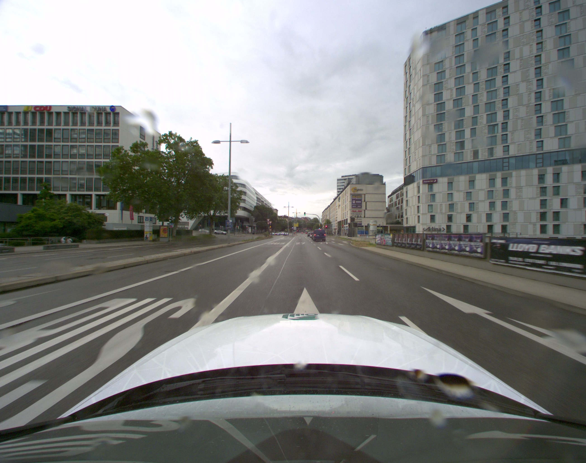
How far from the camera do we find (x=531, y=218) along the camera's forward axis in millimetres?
51635

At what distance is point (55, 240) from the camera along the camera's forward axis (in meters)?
32.2

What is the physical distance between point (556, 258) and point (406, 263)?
17.1 ft

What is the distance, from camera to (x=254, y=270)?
29.6 feet

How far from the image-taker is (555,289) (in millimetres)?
5246

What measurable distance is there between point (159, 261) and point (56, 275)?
488 cm

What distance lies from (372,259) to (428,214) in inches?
2353

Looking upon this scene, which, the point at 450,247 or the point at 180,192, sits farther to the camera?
the point at 180,192

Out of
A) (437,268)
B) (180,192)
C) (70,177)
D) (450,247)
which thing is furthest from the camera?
(70,177)

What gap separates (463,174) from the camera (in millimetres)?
57944

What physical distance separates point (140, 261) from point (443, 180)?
231 feet

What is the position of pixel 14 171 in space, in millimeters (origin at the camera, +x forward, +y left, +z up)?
(45326, 58366, 12007)

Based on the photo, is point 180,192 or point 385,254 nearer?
point 385,254

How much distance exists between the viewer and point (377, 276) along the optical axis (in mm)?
7636

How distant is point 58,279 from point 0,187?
67.2 meters

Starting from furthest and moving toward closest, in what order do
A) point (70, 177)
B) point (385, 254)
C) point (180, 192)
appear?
point (70, 177)
point (180, 192)
point (385, 254)

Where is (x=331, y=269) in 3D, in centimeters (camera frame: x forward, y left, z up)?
(903, -144, -160)

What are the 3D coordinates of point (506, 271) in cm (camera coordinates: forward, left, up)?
(700, -671, -131)

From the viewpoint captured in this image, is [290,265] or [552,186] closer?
[290,265]

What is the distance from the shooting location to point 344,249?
18.9 m

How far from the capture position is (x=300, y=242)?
3192 centimetres

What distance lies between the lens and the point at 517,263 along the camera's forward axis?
21.7 ft

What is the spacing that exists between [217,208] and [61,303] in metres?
48.5
